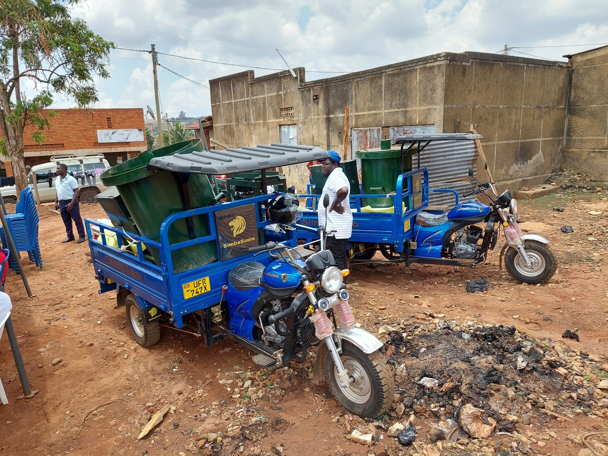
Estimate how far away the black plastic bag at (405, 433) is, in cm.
290.4
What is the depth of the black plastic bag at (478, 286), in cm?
582.8
